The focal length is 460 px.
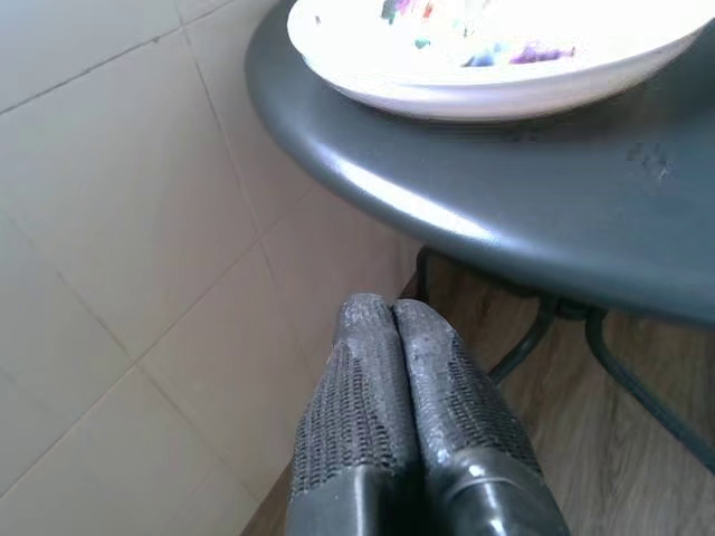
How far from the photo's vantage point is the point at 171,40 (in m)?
0.372

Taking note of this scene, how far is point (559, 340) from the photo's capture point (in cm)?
96.2

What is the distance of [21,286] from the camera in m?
0.330

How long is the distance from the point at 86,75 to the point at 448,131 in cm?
27.1

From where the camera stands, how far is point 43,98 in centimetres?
30.4

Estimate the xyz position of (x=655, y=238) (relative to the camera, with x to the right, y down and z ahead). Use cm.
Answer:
(10.2, -1.0, 15.4)

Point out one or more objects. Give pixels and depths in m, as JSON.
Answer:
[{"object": "wood-look floor", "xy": [626, 458], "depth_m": 0.781}]

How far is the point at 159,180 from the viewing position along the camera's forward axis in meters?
0.401

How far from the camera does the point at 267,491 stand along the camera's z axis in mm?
775

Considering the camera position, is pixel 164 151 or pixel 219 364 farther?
pixel 219 364

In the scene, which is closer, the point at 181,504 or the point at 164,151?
the point at 164,151

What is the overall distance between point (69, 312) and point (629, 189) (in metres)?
0.396

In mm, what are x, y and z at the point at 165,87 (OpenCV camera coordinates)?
(-161, -151, 379)

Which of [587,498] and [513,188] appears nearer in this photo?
[513,188]

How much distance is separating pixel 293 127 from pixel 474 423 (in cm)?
20.8

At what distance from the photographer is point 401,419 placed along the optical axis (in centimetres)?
6.2

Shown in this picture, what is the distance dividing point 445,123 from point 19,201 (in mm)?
292

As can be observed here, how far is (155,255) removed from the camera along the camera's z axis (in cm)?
42.2
